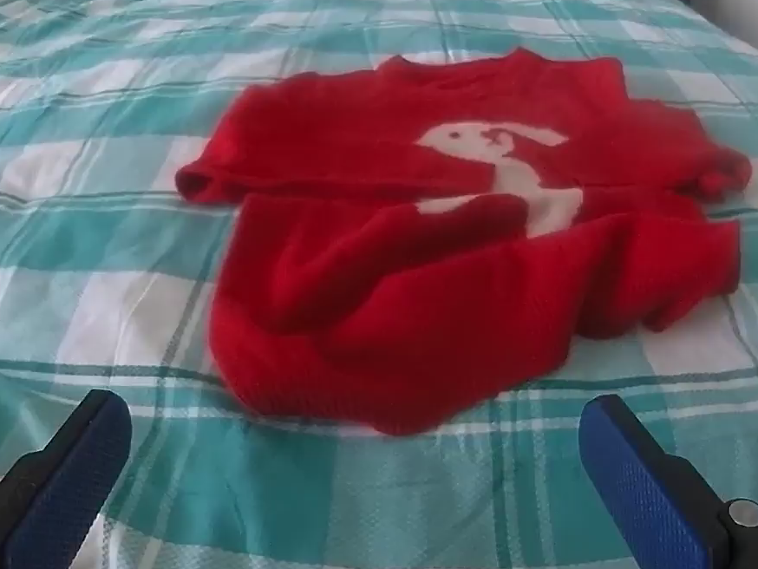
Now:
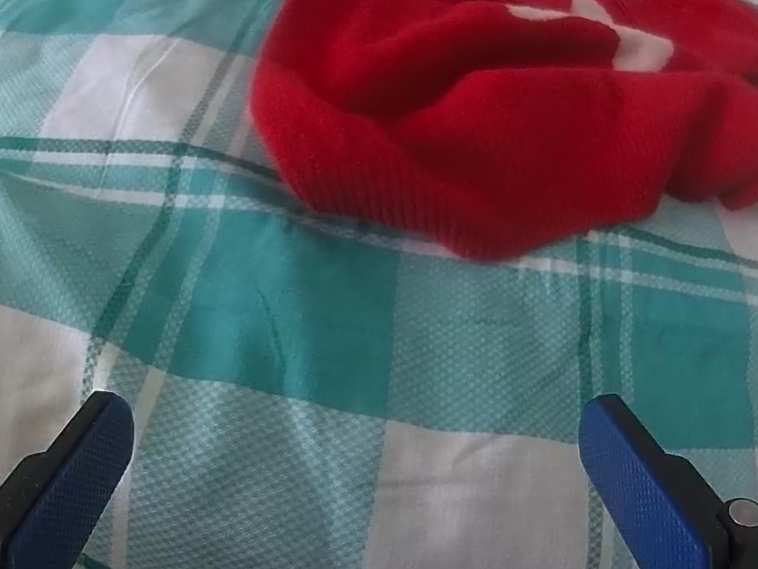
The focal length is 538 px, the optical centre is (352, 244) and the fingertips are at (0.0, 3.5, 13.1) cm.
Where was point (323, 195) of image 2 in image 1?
[265, 406]
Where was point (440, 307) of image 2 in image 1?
[369, 476]
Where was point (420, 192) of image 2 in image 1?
[345, 391]
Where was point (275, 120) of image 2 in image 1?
[224, 351]
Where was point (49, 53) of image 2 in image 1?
[57, 289]
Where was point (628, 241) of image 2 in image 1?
[538, 393]
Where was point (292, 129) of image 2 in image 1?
[236, 357]
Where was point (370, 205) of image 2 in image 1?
[304, 407]
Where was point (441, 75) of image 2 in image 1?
[361, 283]
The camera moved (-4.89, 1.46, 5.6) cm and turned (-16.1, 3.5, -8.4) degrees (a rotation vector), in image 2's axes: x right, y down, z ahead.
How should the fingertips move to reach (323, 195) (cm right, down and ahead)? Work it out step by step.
In image 1: (265, 406)
Lens distortion: small
Without the rotation = (265, 406) rotated by (16.1, -3.5, 8.4) degrees = (224, 235)
Parallax in x = 224 - 323 = -99 px
Pixels from centre = 224 - 352 = -128 px
Depth = (focal length · move right - pixels from centre · move ahead) / parallax = (538 · (-4.89) - (-128) · 5.6) / (-99) = (-2630.82 - (-716.8)) / (-99) = -1914.02 / (-99) = 19.3 cm
Right of the camera = (x - centre x) · depth / focal length = (323 - 352) · 19.3 / 538 = -1.0 cm
Down from the camera = (y - centre y) · depth / focal length = (195 - 244) · 19.3 / 538 = -1.8 cm
Offset = (right, down, depth) - fingertips = (-1.0, -1.8, 19.3) - (0.0, 3.5, 13.1) = (-1.0, -5.3, 6.2) cm
Between the fingers? no
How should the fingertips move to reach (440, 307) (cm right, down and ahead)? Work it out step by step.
In image 1: (369, 476)
Lens distortion: noticeable, but triangulation still works here
Without the rotation = (369, 476) rotated by (16.1, -3.5, 8.4) degrees = (315, 311)
Parallax in x = 315 - 440 = -125 px
Pixels from centre = 315 - 352 = -37 px
Depth = (focal length · move right - pixels from centre · move ahead) / parallax = (538 · (-4.89) - (-37) · 5.6) / (-125) = (-2630.82 - (-207.2)) / (-125) = -2423.62 / (-125) = 19.4 cm
Right of the camera = (x - centre x) · depth / focal length = (440 - 352) · 19.4 / 538 = 3.2 cm
Down from the camera = (y - centre y) · depth / focal length = (307 - 244) · 19.4 / 538 = 2.3 cm
Offset = (right, down, depth) - fingertips = (3.2, 2.3, 19.4) - (0.0, 3.5, 13.1) = (3.2, -1.2, 6.3) cm
Between the fingers? no
